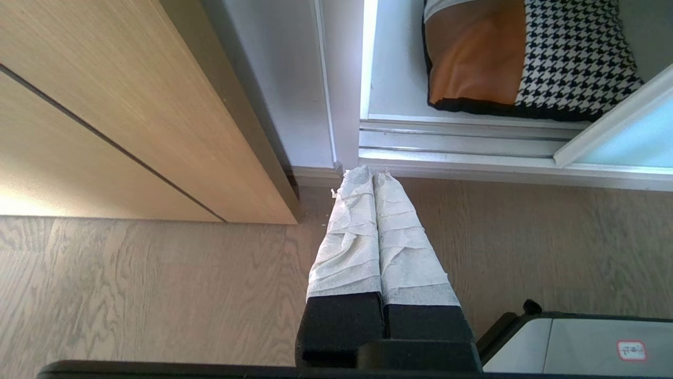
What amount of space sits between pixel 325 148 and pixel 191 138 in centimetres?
29.5

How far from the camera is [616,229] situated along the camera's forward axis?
70.9 cm

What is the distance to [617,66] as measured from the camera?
613 millimetres

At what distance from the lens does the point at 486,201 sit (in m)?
0.74

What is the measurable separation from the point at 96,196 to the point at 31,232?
30.8 centimetres

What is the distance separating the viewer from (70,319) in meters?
0.66

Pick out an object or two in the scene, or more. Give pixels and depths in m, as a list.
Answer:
- floor (158, 295): 0.674 m

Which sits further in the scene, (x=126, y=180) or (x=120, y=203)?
(x=120, y=203)

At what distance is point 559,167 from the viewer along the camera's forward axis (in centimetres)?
68.3

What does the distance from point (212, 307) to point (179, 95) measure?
0.50 meters

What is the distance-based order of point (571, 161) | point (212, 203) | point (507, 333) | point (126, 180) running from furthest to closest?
point (571, 161) → point (212, 203) → point (126, 180) → point (507, 333)

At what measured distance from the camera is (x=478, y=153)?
698mm

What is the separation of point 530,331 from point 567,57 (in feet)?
1.61

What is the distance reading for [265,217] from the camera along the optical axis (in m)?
0.66

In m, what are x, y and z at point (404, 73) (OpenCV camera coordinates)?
(0.148, -0.265, 0.757)

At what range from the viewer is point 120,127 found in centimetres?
33.5

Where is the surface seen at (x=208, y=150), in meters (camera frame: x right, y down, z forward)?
(-0.141, -0.048, 0.376)

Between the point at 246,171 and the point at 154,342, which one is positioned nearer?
the point at 246,171
